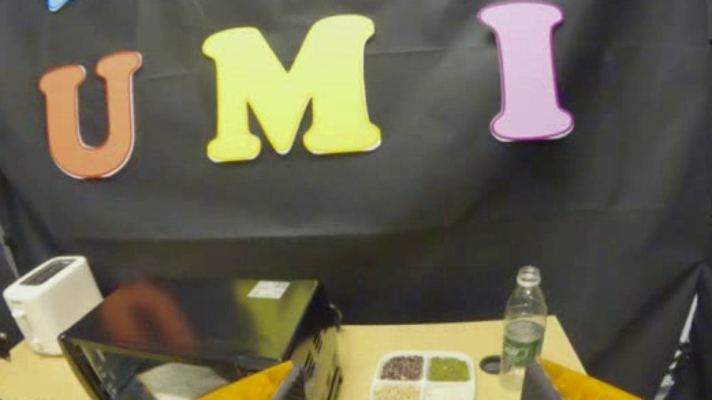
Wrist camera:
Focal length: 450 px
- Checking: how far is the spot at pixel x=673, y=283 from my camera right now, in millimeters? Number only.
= 750
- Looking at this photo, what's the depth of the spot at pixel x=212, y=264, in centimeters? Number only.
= 87.6
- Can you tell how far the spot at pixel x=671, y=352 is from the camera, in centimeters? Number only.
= 79.0
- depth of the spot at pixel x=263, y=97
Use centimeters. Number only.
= 80.2
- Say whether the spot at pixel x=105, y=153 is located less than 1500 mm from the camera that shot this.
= Yes.
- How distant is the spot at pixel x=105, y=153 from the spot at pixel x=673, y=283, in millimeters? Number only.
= 1286
